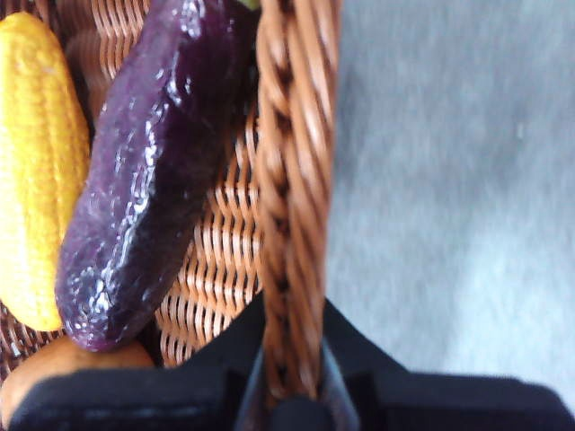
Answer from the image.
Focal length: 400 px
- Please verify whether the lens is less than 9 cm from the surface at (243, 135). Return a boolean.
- false
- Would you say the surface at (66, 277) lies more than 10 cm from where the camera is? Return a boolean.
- true
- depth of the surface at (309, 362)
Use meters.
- Estimated at 0.093 m.
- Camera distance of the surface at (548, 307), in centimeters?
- Looks like 14.5 cm.
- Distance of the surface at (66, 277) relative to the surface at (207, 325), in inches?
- Just about 2.3 in.
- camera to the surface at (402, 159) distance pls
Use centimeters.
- About 15.4 cm from the camera.
